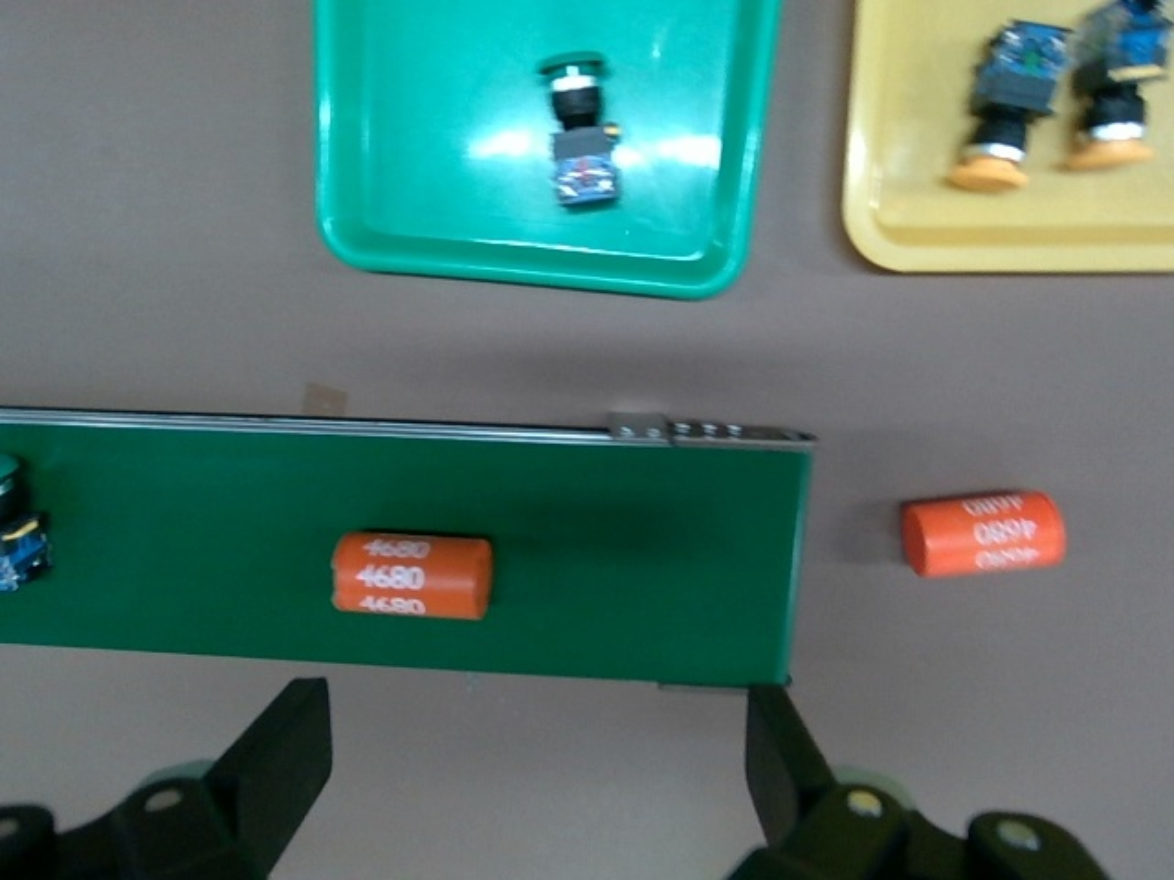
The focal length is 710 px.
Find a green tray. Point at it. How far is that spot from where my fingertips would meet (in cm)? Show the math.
Where the fingertips would meet: pixel (545, 701), depth ≈ 16.4 cm
Green tray: pixel (437, 120), depth ≈ 42.0 cm
Forward = object depth - fingertip depth = 42.0 - 16.4 = 25.6 cm
Right of the fingertips ≈ -8.1 cm
Down from the fingertips ≈ -25.2 cm
Total distance = √(forward² + right² + down²) = √(25.6² + (-8.1)² + (-25.2)²) = 36.8 cm
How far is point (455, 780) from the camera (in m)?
0.548
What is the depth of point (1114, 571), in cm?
46.7
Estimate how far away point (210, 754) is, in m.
0.557
